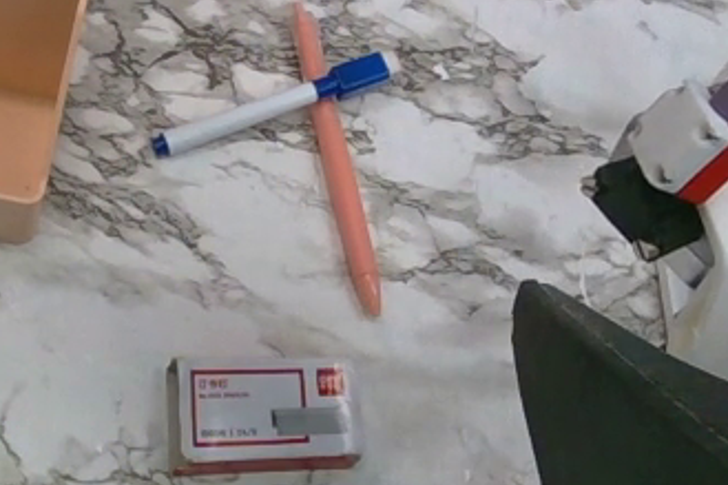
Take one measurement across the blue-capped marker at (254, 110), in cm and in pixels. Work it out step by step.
Physical size ~ 10.9 cm
Endpoints: (152, 146), (397, 62)
Size in the image = sqrt((397 - 152)**2 + (146 - 62)**2) = 259 px
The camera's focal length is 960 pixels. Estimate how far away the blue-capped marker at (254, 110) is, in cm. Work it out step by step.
Depth = focal length * physical size / size in the image = 960 * 10.9 / 259 = 40.4 cm
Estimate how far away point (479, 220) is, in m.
0.418
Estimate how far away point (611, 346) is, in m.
0.113
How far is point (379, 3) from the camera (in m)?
0.448
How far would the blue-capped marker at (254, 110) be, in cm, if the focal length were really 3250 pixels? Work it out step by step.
Depth = focal length * physical size / size in the image = 3250 * 10.9 / 259 = 136.8 cm
